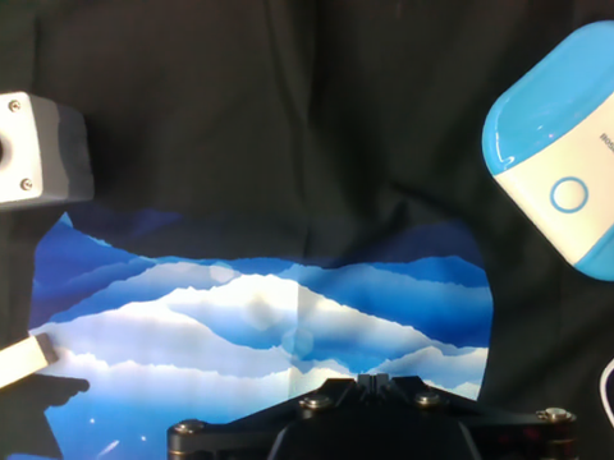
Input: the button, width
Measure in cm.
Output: 2.6 centimeters
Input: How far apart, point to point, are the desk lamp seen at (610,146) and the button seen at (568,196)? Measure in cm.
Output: 4.6 centimeters
